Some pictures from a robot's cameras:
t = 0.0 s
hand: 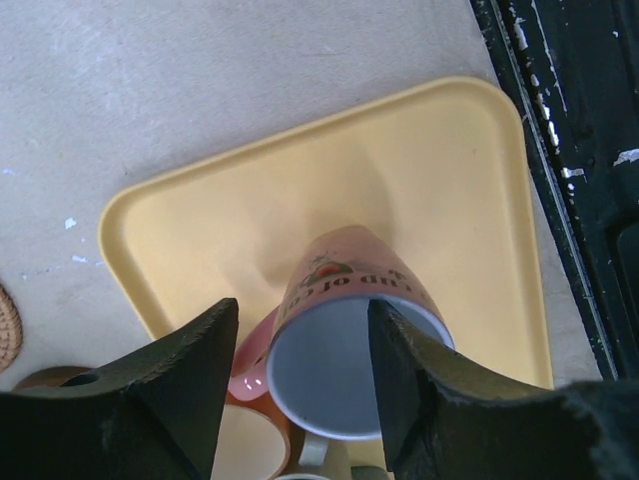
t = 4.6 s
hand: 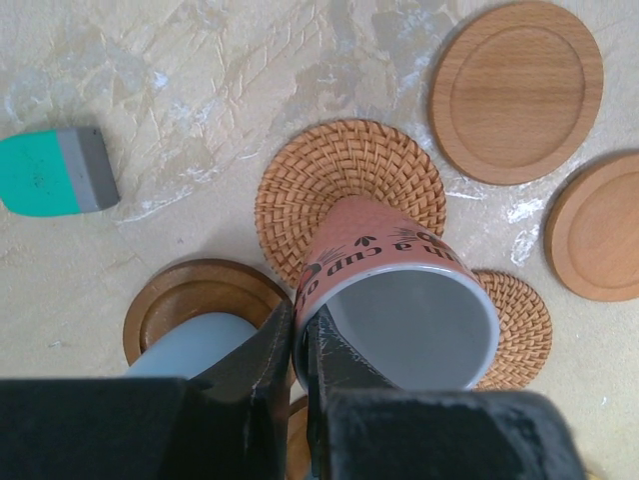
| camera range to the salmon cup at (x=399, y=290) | 0.173m |
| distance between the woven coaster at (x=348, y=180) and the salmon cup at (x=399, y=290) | 0.070m |
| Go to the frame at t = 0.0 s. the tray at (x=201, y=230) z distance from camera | 0.212m |
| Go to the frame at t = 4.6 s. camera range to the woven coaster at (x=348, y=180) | 0.212m |
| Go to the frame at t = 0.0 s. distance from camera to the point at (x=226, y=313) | 0.129m |
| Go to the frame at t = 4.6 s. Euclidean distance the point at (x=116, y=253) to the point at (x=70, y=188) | 0.048m |
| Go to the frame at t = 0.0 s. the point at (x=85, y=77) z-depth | 0.183m |
